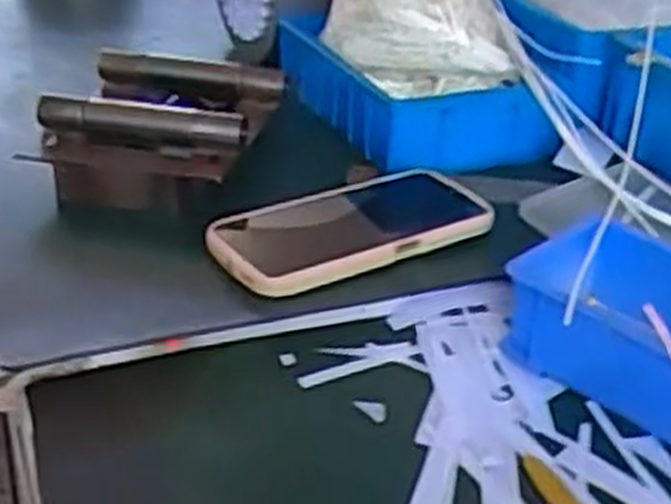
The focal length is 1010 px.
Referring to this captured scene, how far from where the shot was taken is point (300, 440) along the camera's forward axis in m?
0.481

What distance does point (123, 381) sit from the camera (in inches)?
20.29

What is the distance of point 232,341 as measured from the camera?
0.531 meters

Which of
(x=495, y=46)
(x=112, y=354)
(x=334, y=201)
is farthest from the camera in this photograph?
(x=495, y=46)

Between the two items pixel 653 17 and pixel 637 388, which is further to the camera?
pixel 653 17

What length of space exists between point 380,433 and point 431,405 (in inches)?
1.21

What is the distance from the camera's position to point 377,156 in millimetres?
704

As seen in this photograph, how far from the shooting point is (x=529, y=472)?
0.460 metres

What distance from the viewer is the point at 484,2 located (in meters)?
0.764

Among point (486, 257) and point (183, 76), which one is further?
point (183, 76)

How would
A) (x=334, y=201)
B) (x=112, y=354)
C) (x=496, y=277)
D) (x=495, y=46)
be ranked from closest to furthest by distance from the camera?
(x=112, y=354) < (x=496, y=277) < (x=334, y=201) < (x=495, y=46)

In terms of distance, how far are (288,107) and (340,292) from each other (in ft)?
0.698

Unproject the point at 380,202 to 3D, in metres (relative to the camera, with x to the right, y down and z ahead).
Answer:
(0.030, -0.032, 0.658)

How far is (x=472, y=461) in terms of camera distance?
465mm

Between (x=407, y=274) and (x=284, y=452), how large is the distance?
14.5 cm

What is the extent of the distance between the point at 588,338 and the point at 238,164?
0.258 metres

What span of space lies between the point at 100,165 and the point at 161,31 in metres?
0.351

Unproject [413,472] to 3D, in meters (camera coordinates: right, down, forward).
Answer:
(0.036, 0.099, 0.460)

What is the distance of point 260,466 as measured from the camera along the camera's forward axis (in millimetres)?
470

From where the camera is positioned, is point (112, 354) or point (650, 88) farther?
point (650, 88)

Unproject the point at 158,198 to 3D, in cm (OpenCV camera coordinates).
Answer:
(-10.7, -3.3, 62.4)

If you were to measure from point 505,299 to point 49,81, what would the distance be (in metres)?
0.444

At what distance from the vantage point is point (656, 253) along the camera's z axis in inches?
21.97
